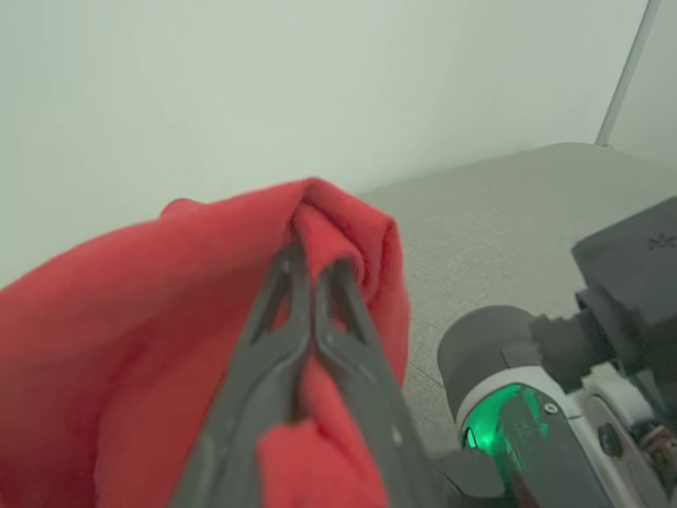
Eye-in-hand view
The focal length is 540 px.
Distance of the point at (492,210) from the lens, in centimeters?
approximately 79.9 cm

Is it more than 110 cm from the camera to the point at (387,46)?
no

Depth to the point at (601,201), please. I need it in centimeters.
approximately 86.1 cm

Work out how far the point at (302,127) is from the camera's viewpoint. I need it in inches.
approximately 27.7 in

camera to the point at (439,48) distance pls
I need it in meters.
approximately 0.854 m

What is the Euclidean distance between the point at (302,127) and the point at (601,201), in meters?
approximately 0.494 m

